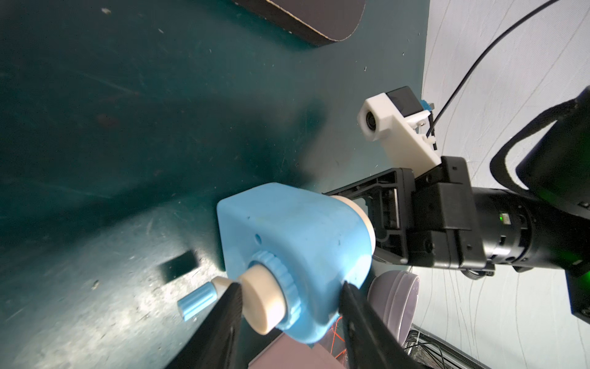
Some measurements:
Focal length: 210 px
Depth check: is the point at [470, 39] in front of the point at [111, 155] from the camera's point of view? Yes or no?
no
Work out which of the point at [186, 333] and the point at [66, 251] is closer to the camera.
the point at [66, 251]
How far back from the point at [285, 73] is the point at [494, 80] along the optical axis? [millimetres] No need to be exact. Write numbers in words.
two hundred fifty millimetres
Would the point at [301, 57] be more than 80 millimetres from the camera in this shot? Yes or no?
yes
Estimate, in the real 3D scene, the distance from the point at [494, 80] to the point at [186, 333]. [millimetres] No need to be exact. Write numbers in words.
five hundred ninety-eight millimetres
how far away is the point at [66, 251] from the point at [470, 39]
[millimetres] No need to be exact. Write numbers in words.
five hundred ninety-nine millimetres
